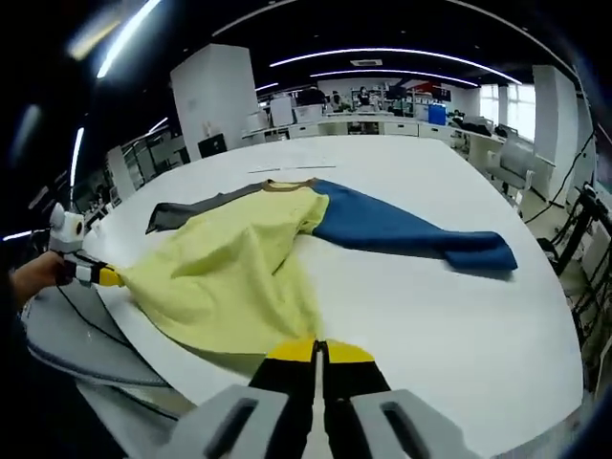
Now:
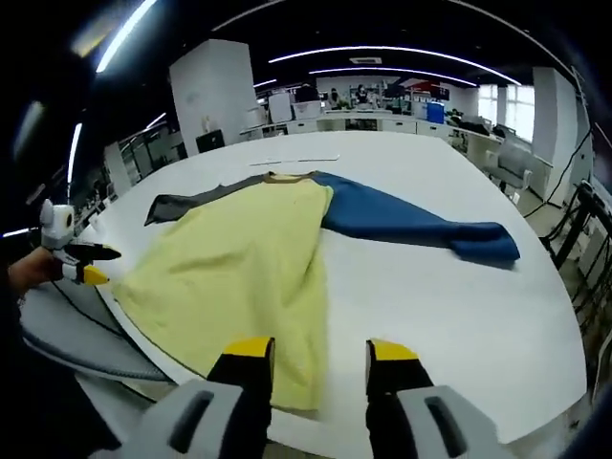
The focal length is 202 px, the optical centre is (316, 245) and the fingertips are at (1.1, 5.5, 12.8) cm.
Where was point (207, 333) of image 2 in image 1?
[205, 340]
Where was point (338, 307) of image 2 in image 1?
[329, 318]
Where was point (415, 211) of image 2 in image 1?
[411, 220]
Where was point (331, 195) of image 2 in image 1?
[327, 204]
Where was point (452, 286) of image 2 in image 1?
[445, 299]
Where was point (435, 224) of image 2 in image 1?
[430, 233]
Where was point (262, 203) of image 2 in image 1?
[260, 212]
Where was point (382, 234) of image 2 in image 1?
[376, 244]
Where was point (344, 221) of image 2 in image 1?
[339, 230]
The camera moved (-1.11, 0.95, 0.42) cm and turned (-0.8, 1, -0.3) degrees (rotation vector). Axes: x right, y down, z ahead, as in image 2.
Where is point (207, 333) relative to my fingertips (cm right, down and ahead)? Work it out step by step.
Same point in image 1: (205, 340)
Lens distortion: too large to triangulate
Depth ≈ 16.5 cm
Right of the camera ≈ -10.8 cm
Down from the camera ≈ 8.7 cm
From the fingertips = (right, down, depth) - fingertips = (-10.8, 8.7, 16.5) - (1.1, 5.5, 12.8) = (-11.9, 3.2, 3.7) cm
Between the fingers? no
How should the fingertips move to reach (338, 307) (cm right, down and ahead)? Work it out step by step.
Same point in image 1: (329, 318)
Lens distortion: small
Corrected for the turn = (329, 318) rotated by (0.8, -1, 0.3) degrees = (325, 315)
Shift in x = 325 - 338 = -13 px
Pixels from centre = 325 - 316 = 9 px
Depth = (focal length × move right - pixels from centre × move ahead) / shift = (202 × (-1.11) - 9 × 0.42) / (-13) = (-224.22 - 3.78) / (-13) = -228 / (-13) = 17.5 cm
Right of the camera ≈ 2.0 cm
Down from the camera ≈ 5.6 cm
From the fingertips = (right, down, depth) - fingertips = (2.0, 5.6, 17.5) - (1.1, 5.5, 12.8) = (0.9, 0.1, 4.7) cm
Between the fingers? no
